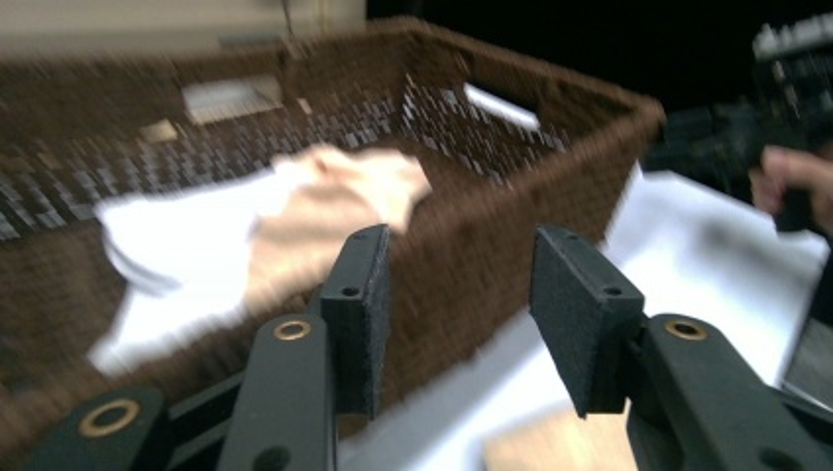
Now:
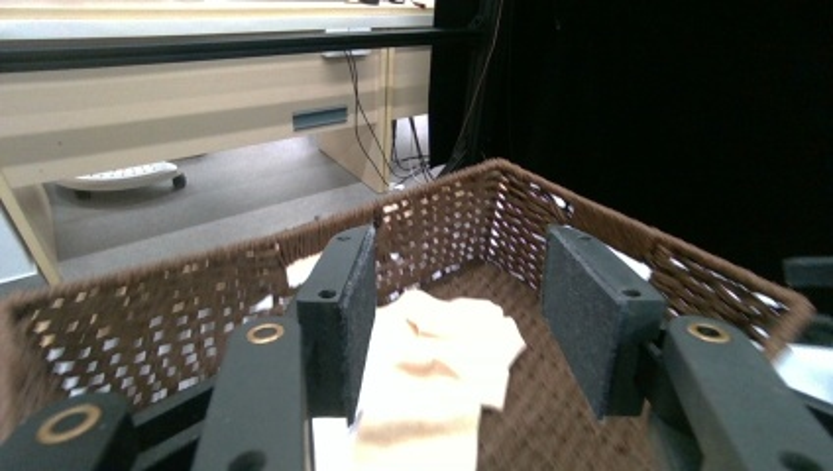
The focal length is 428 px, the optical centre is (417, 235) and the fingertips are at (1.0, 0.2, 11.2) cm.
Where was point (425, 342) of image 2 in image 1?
[332, 176]
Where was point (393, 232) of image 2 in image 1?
[301, 76]
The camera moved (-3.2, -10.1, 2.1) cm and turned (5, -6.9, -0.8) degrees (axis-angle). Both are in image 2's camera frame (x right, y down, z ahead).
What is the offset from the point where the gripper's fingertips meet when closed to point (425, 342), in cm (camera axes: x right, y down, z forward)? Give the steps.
In image 1: (332, 176)
Lens distortion: small
With the camera's turn undone = (332, 176) rotated by (-5, 6.9, 0.8) degrees = (386, 214)
Parallax in y = 214 - 342 = -128 px
Pixels from centre = 214 - 235 = -21 px
Depth = (focal length × move down - pixels from centre × move ahead) / parallax = (428 × (-10.1) - (-21) × 2.1) / (-128) = (-4322.8 - (-44.1)) / (-128) = -4278.7 / (-128) = 33.4 cm
Right of the camera = (x - centre x) × depth / focal length = (425 - 417) × 33.4 / 428 = 0.6 cm
Down from the camera = (y - centre y) × depth / focal length = (342 - 235) × 33.4 / 428 = 8.3 cm
From the fingertips = (right, down, depth) - fingertips = (0.6, 8.3, 33.4) - (1.0, 0.2, 11.2) = (-0.4, 8.1, 22.2) cm
Between the fingers? no
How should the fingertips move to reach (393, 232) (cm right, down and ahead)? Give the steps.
In image 1: (301, 76)
Lens distortion: small
With the camera's turn undone = (301, 76) rotated by (-5, 6.9, 0.8) degrees = (359, 119)
Parallax in y = 119 - 232 = -113 px
Pixels from centre = 119 - 235 = -116 px
Depth = (focal length × move down - pixels from centre × move ahead) / parallax = (428 × (-10.1) - (-116) × 2.1) / (-113) = (-4322.8 - (-243.6)) / (-113) = -4079.2 / (-113) = 36.1 cm
Right of the camera = (x - centre x) × depth / focal length = (393 - 417) × 36.1 / 428 = -2.0 cm
Down from the camera = (y - centre y) × depth / focal length = (232 - 235) × 36.1 / 428 = -0.3 cm
From the fingertips = (right, down, depth) - fingertips = (-2.0, -0.3, 36.1) - (1.0, 0.2, 11.2) = (-3.0, -0.5, 24.9) cm
Between the fingers? no
